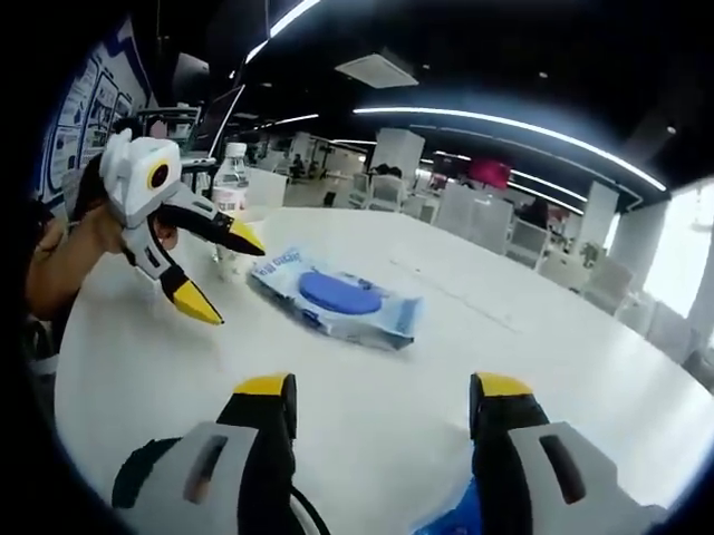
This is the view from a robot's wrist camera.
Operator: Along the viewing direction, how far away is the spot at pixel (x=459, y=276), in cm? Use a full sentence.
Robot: Looking through the camera, the spot at pixel (x=459, y=276) is about 49.8 cm away.
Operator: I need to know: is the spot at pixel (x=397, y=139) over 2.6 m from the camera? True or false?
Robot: True.
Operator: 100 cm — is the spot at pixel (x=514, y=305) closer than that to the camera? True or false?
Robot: True.
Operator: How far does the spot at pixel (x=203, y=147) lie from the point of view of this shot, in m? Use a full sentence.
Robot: The camera is separated from the spot at pixel (x=203, y=147) by 0.518 m.
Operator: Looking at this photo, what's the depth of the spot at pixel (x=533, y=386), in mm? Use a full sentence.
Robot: The spot at pixel (x=533, y=386) has a depth from the camera of 215 mm.
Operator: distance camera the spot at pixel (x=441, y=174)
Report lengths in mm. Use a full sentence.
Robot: Measured from the camera, the spot at pixel (x=441, y=174) is 3534 mm away.
